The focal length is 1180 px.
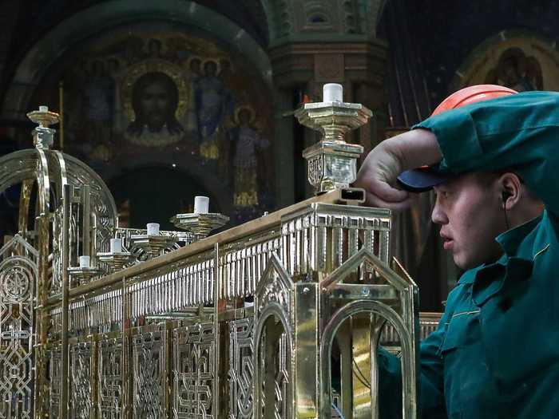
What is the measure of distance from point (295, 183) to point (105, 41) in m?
5.22

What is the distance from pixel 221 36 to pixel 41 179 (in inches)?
484

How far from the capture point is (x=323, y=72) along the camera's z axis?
1501 centimetres

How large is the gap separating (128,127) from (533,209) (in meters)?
17.8

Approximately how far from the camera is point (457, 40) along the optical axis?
1666 centimetres

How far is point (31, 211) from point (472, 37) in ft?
24.9

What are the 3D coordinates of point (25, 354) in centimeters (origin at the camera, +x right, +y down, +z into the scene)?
(-158, 90, 731)

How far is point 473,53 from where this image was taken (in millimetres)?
16281

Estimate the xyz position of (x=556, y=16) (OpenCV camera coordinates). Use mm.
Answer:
(3534, -2468, 15039)

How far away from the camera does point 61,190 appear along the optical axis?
746 cm

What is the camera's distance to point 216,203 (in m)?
19.3

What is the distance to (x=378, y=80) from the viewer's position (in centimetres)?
1535

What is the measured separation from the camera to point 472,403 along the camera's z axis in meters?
2.30

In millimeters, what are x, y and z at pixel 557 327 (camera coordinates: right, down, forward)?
(514, 218, 2176)

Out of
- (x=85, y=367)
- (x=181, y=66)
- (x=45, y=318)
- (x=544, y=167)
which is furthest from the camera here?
(x=181, y=66)

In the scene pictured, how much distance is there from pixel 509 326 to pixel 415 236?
1388cm

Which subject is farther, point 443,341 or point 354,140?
point 354,140

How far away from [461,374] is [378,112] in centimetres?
1323

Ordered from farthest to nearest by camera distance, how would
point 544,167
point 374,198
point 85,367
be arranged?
1. point 85,367
2. point 374,198
3. point 544,167

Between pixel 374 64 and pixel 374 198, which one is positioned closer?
pixel 374 198

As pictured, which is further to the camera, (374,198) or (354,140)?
(354,140)

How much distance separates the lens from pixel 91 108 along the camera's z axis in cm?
1969

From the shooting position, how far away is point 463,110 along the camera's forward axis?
6.88ft
